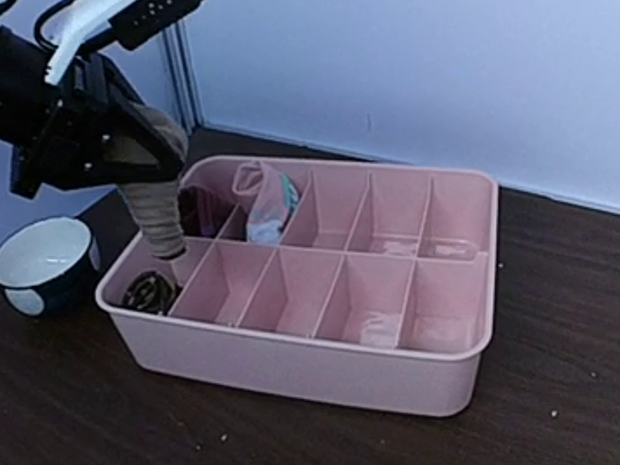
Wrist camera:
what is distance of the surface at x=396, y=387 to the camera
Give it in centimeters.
Approximately 40.8 centimeters.
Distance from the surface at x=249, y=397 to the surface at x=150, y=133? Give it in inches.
Straight line: 9.2 inches.
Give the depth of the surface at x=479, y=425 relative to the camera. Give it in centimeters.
Its depth is about 41.5 centimeters.
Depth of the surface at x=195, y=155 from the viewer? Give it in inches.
Looks like 31.9 inches.
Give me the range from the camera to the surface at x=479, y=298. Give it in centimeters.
It's about 45.6 centimeters away.
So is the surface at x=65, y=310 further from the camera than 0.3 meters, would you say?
yep
